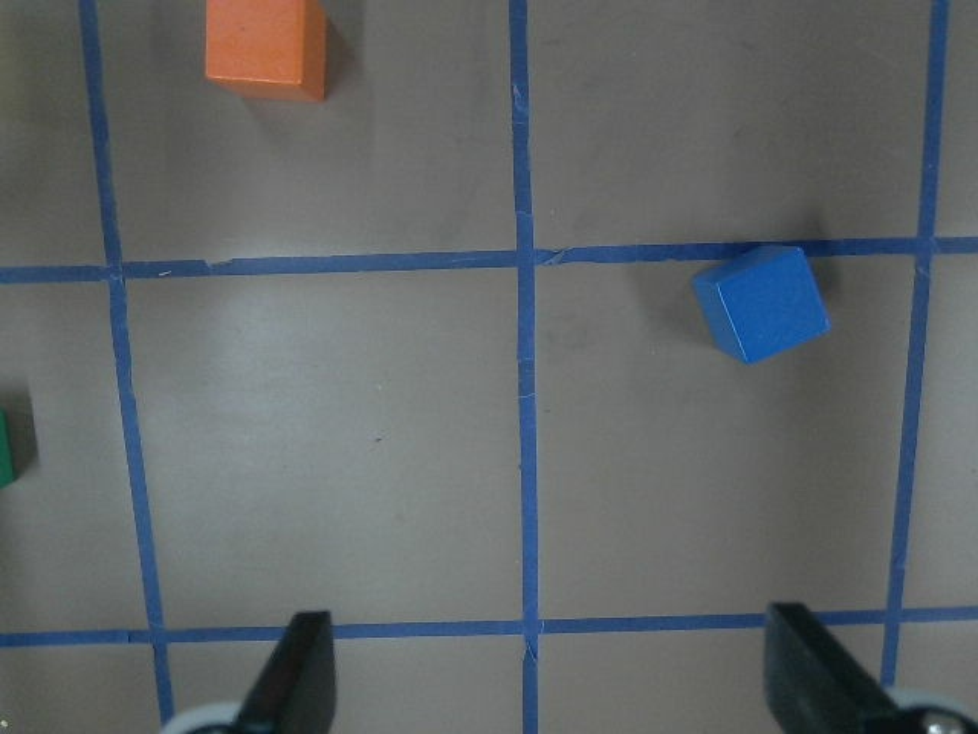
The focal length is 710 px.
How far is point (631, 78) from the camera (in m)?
0.406
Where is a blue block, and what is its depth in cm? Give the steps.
Pixel: (758, 298)
Edge pixels: (742, 255), (781, 350)
Apparent span = sqrt((781 - 742)**2 + (350 - 255)**2) = 103 px
True span ~ 5.7 cm
Distance from the camera = focal length * true span / apparent span = 710 * 5.7 / 103 = 39.3 cm
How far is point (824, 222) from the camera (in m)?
0.419
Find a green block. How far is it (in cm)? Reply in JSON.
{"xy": [5, 439], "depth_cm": 43.7}
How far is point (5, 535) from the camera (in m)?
0.455
